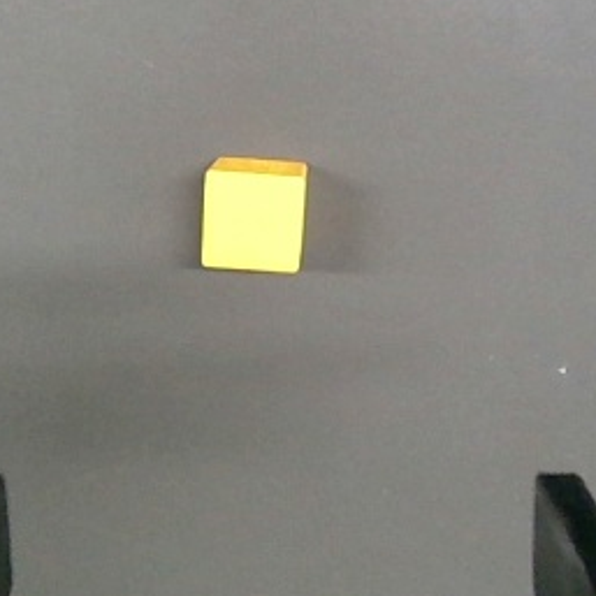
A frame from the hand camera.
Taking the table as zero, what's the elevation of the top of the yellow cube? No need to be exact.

Its top is 58 mm up.

